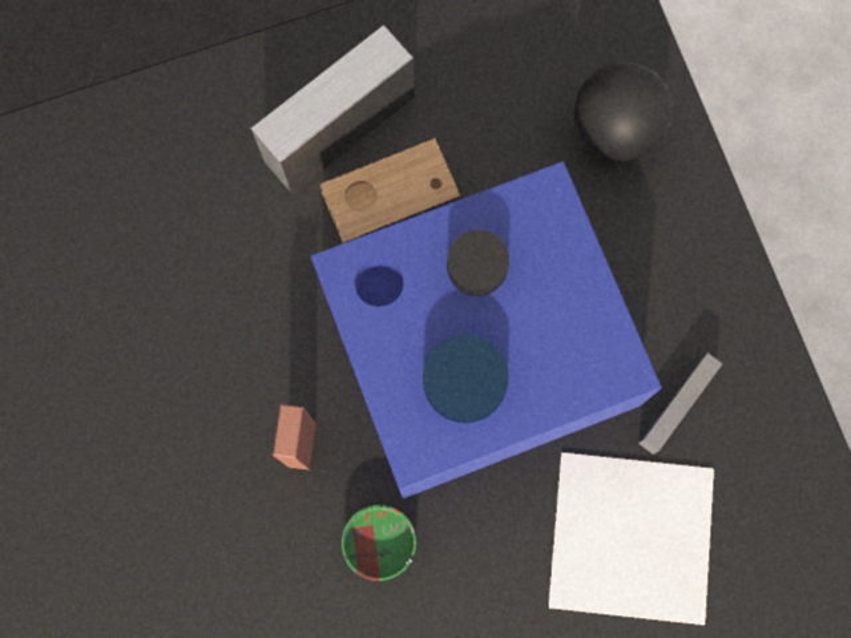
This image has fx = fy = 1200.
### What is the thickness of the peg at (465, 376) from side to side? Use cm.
Approximately 4.5 centimeters

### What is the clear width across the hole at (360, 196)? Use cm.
Approximately 1.9 centimeters

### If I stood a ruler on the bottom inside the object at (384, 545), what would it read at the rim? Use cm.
Approximately 1.4 centimeters

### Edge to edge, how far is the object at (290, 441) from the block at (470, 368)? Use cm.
Approximately 3.2 centimeters

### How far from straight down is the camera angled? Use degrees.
Approximately 12°

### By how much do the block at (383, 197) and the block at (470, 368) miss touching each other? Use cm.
Approximately 1.4 centimeters

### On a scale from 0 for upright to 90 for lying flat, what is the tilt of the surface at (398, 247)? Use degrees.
Approximately 90°

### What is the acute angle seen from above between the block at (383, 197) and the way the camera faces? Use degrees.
Approximately 70°

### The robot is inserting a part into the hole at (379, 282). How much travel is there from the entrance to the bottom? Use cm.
Approximately 1.9 centimeters

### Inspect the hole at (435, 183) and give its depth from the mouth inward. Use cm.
Approximately 0.8 centimeters

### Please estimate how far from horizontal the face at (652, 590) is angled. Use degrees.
Approximately 0°

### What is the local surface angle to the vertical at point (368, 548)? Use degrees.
Approximately 90°

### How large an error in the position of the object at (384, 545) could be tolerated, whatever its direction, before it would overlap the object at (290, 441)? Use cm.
Approximately 3.8 centimeters

